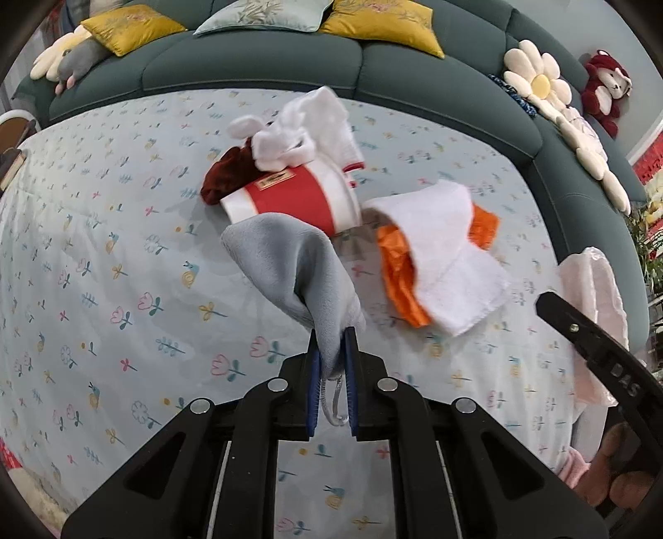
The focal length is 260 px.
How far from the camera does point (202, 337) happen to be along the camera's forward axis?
0.15 metres

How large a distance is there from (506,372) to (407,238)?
0.15 meters

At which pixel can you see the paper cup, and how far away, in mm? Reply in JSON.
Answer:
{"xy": [294, 199], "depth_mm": 170}

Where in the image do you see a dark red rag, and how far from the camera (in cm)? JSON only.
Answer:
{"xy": [223, 174], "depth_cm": 16.7}

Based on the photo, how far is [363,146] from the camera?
26.0 centimetres

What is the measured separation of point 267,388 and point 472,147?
40.3cm

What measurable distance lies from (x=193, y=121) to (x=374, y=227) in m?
0.26

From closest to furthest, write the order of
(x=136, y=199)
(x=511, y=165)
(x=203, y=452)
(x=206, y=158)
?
(x=203, y=452), (x=136, y=199), (x=206, y=158), (x=511, y=165)

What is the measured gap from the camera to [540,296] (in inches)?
5.20

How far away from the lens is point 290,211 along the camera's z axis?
16.9 cm

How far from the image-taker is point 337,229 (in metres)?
0.18

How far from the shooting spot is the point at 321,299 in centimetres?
10.3

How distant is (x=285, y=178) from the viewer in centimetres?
17.4

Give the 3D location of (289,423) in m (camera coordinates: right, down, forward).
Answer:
(-0.012, 0.044, 0.063)

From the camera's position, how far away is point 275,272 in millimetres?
103

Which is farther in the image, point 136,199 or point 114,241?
point 136,199

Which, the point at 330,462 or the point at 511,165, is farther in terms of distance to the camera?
the point at 511,165

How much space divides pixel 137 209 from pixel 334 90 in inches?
24.55

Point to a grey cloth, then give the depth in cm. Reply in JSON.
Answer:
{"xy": [298, 273], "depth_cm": 10.6}

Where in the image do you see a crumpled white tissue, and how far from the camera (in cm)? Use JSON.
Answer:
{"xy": [298, 128], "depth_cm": 15.0}

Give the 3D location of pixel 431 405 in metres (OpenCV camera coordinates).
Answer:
(0.032, 0.043, 0.069)
